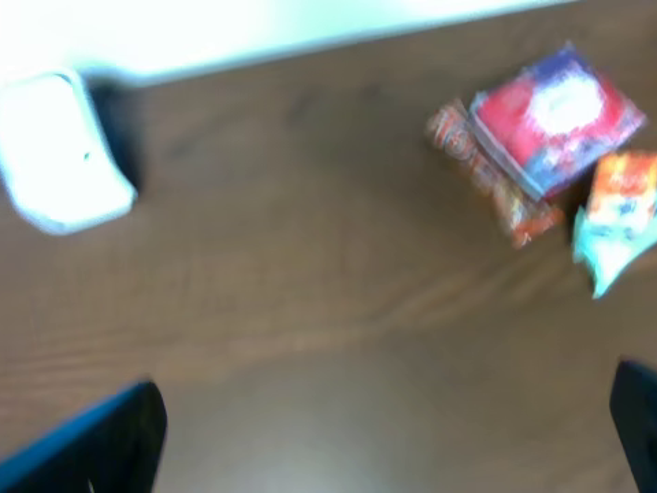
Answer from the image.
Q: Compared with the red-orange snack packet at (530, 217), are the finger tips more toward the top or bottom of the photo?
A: bottom
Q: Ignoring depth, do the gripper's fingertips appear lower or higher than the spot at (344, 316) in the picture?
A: lower
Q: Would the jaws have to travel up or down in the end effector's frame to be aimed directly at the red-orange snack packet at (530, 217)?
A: down
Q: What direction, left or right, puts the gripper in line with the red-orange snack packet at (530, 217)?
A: right
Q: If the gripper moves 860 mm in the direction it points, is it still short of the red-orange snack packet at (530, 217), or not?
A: nope
